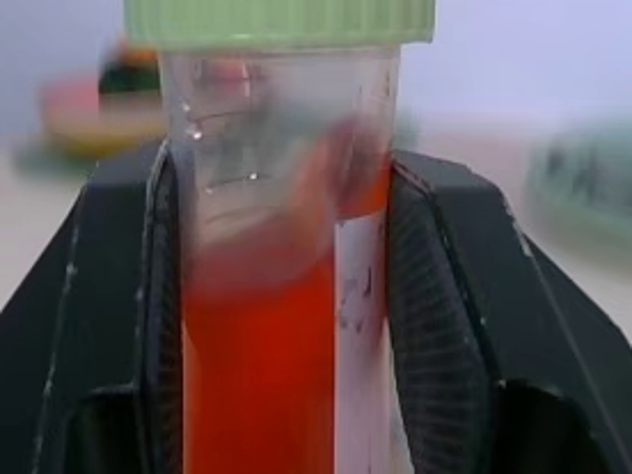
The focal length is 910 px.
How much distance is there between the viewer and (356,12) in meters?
0.082

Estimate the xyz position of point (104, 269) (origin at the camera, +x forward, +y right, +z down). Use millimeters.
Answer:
(74, -18, 3)

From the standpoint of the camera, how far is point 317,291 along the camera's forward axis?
9.5cm

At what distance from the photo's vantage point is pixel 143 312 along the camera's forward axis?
6.9 centimetres

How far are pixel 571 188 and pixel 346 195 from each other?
0.455m

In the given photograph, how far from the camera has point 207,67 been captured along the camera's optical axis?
8.6cm

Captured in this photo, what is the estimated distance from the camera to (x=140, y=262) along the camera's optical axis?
0.246 ft

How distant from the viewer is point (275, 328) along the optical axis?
9.5 centimetres

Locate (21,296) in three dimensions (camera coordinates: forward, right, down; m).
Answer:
(0.071, -0.024, 0.005)

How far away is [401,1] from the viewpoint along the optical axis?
0.085 m

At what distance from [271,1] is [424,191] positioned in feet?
0.080

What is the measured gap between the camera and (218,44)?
0.082 metres

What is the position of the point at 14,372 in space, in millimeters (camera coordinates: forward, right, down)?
(65, -22, 10)

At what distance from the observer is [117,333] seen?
67 millimetres

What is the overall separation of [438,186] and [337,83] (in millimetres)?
14
